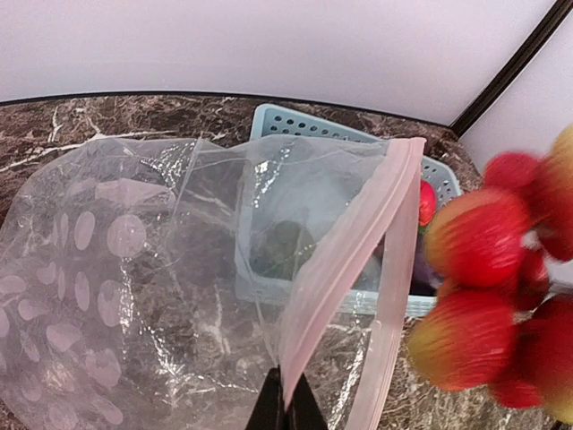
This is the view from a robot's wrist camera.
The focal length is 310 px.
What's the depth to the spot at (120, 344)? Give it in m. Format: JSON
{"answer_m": 0.231}
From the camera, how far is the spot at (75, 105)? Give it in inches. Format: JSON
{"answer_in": 13.8}
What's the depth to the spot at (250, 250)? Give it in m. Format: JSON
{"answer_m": 0.307}
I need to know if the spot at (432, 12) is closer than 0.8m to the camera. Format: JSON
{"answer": true}
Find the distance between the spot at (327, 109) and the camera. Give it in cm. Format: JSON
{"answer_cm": 51.2}
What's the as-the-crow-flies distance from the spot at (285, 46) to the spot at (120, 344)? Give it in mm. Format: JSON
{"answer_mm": 450}
